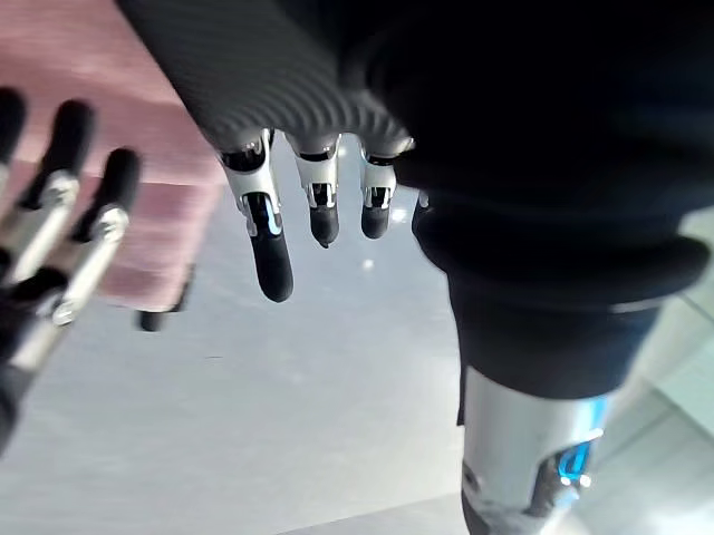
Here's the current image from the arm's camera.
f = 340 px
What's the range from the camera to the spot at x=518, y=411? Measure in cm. About 8.3 centimeters from the camera.
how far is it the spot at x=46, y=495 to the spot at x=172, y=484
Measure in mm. approx 150 millimeters
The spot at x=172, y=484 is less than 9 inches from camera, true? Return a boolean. False
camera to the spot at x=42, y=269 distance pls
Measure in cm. Depth: 11.7 centimeters.
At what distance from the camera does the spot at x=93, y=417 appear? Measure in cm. The depth is 36.3 centimeters.
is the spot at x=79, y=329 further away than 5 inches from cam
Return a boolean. True
